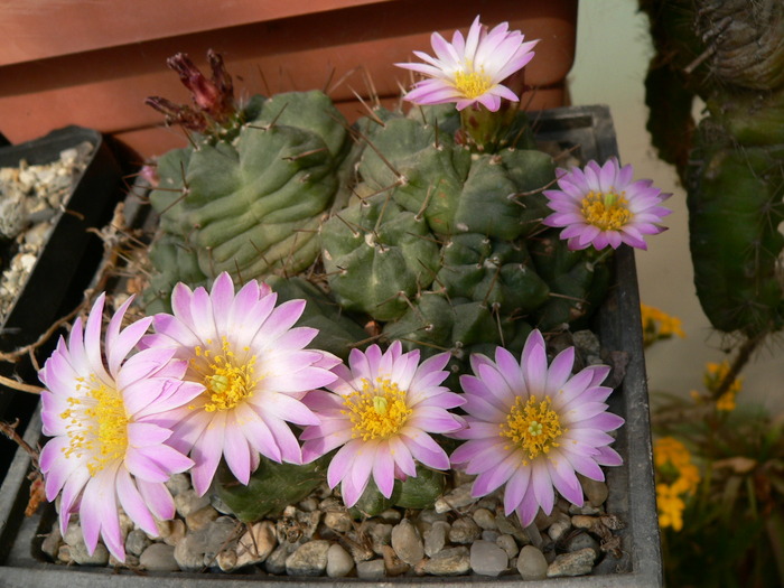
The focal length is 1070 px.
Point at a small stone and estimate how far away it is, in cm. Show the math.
Location: (448, 562)
Edges: (421, 569), (469, 557)
Span in the image = √((469 - 421)² + (569 - 557)²) = 49 px
Physical span ≈ 1.1 cm
Distance from the camera = focal length · physical span / span in the image = 1070 · 1.1 / 49 = 24.0 cm
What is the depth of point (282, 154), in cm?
27.1
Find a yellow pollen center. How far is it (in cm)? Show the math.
Location: (96, 425)
Edges: (93, 374), (100, 470)
Span in the image = √((100 - 93)² + (470 - 374)²) = 96 px
Physical span ≈ 2.0 cm
Distance from the camera = focal length · physical span / span in the image = 1070 · 2.0 / 96 = 22.3 cm
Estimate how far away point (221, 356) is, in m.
0.225
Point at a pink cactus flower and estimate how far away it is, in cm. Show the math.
Location: (111, 427)
Edges: (102, 295), (115, 557)
Span in the image = √((115 - 102)² + (557 - 295)²) = 262 px
Physical span ≈ 5.4 cm
Distance from the camera = focal length · physical span / span in the image = 1070 · 5.4 / 262 = 22.1 cm
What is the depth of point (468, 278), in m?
0.253
